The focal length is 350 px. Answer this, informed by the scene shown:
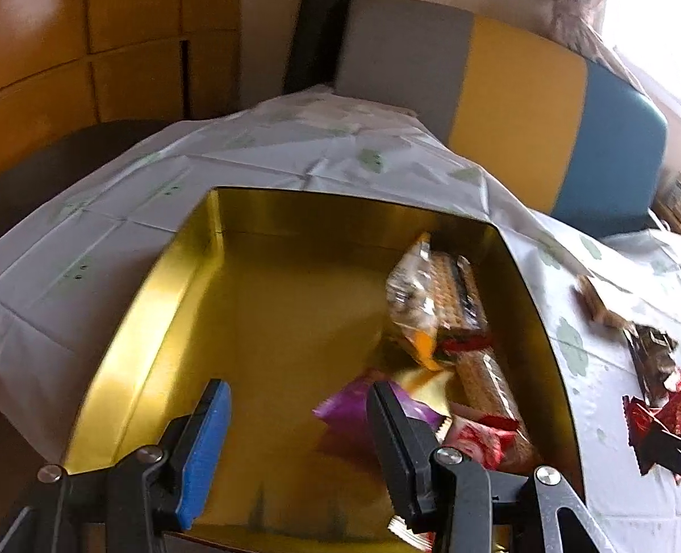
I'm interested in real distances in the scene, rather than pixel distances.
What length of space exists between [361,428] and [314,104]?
0.767m

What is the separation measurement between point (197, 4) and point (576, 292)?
1290mm

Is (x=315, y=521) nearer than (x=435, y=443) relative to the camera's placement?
No

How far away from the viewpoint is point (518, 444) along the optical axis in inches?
6.90

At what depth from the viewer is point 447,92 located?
87.8 centimetres

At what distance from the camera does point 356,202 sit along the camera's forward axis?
12.34 inches

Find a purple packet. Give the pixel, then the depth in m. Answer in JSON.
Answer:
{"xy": [346, 411], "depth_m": 0.177}

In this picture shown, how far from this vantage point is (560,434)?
17.1 cm

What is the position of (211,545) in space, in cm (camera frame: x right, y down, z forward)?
(-4.8, 10.7, 10.1)

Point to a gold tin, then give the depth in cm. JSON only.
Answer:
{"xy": [141, 309], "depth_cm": 19.5}

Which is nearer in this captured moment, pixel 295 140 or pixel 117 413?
pixel 117 413

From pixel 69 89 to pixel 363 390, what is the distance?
2.954 ft

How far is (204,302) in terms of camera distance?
0.261 meters

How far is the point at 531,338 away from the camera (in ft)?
0.761

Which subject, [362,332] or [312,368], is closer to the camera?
[312,368]

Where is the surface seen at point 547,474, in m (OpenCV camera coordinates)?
(0.053, 0.047, 0.065)

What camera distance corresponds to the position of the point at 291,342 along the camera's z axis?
0.246m

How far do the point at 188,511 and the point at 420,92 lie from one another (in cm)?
106.2

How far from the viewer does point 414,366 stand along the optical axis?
0.245m
